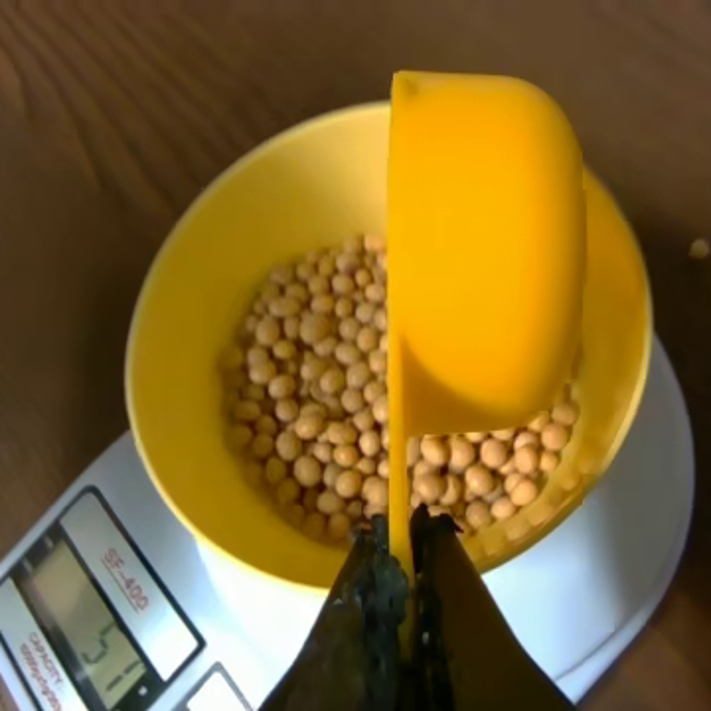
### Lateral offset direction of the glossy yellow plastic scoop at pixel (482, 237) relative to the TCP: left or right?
right

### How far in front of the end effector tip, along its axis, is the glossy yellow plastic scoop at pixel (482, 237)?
16 mm

